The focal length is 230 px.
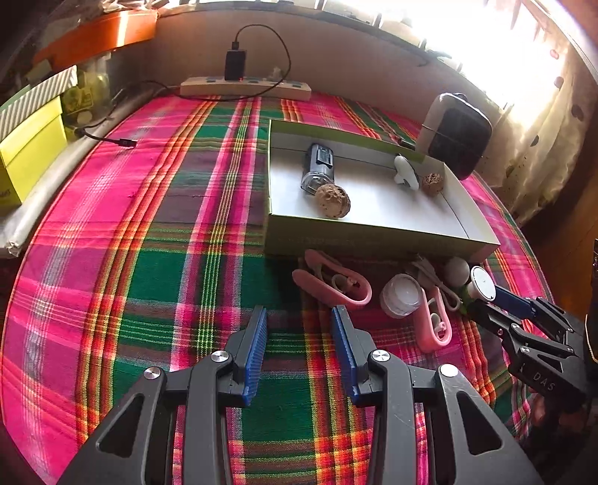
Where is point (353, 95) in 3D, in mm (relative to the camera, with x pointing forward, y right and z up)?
(471, 136, 400)

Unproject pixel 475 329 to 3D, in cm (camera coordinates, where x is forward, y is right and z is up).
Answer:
(15.2, 15.7, -6.8)

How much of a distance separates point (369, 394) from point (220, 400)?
0.161 feet

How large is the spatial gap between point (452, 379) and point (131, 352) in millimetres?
154

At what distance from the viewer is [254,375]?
0.253 feet

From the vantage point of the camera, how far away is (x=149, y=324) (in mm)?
110

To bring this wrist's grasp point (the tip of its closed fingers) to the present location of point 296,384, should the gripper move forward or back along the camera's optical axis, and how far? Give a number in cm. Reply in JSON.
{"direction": "back", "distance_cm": 2.1}

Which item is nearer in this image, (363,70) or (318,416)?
(318,416)

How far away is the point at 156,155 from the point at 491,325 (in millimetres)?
350

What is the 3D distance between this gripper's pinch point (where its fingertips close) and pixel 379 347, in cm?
5.7

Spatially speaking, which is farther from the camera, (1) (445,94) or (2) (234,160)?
(1) (445,94)

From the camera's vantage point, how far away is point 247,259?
5.88 inches

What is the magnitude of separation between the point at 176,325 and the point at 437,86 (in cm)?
74.2

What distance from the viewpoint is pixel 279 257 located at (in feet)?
0.51

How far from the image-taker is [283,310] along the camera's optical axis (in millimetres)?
135

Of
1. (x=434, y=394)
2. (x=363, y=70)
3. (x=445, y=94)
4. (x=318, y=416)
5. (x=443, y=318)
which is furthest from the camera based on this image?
(x=363, y=70)

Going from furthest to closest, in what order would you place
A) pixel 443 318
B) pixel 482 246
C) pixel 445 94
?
pixel 445 94 > pixel 482 246 > pixel 443 318

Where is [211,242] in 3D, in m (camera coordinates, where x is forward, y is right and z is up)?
(0.151, -0.060, 0.008)

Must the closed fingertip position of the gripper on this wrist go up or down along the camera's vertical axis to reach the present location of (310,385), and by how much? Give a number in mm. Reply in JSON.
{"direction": "down", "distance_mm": 37}

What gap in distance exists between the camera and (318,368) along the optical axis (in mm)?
118

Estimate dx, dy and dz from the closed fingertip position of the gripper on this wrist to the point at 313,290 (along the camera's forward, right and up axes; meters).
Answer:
(0.008, 0.009, 0.013)

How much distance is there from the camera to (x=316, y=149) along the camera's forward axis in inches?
8.30

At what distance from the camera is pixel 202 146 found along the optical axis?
0.22 metres

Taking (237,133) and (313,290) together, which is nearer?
(313,290)

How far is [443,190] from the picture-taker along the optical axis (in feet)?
0.87

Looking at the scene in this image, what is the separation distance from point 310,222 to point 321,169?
0.08 meters
